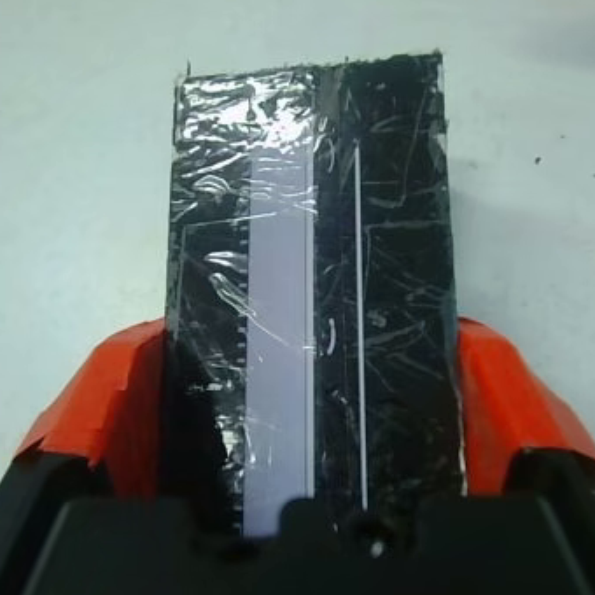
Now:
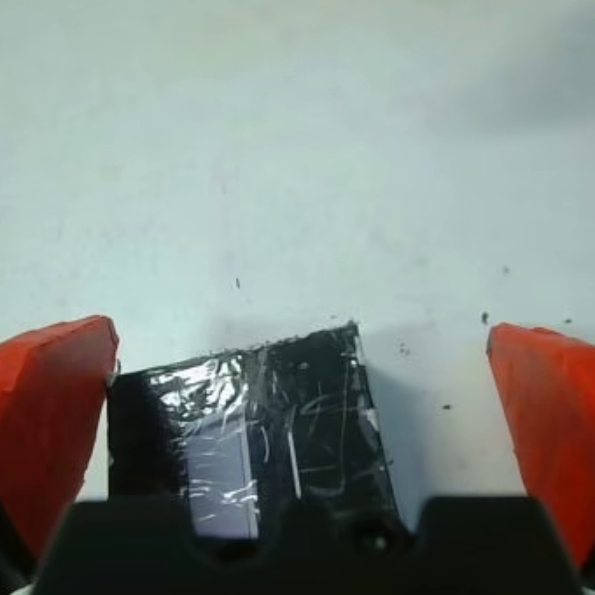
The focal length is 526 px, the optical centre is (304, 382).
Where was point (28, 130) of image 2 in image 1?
[196, 11]
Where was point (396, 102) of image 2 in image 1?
[477, 64]
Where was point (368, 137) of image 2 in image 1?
[450, 80]
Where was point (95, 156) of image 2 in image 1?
[243, 40]
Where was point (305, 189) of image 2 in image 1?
hidden
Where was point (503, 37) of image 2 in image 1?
[567, 44]
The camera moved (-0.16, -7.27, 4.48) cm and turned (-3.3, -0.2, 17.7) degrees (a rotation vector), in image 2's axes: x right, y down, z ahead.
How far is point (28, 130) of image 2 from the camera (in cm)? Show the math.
In image 1: (196, 11)
Lens distortion: small
Corrected for the turn = (196, 11) rotated by (3.3, 0.2, -17.7) degrees = (77, 18)
Disparity in y = 18 - 130 = -112 px
Pixels from centre = 18 - 382 = -364 px
Depth = (focal length × move down - pixels from centre × move ahead) / disparity = (526 × (-7.27) - (-364) × 4.48) / (-112) = (-3824.02 - (-1630.72)) / (-112) = -2193.3 / (-112) = 19.6 cm
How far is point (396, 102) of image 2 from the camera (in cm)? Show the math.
In image 1: (477, 64)
Lens distortion: small
Corrected for the turn = (477, 64) rotated by (3.3, 0.2, -17.7) degrees = (372, -19)
Disparity in y = -19 - 102 = -121 px
Pixels from centre = -19 - 382 = -401 px
Depth = (focal length × move down - pixels from centre × move ahead) / disparity = (526 × (-7.27) - (-401) × 4.48) / (-121) = (-3824.02 - (-1796.48)) / (-121) = -2027.54 / (-121) = 16.8 cm
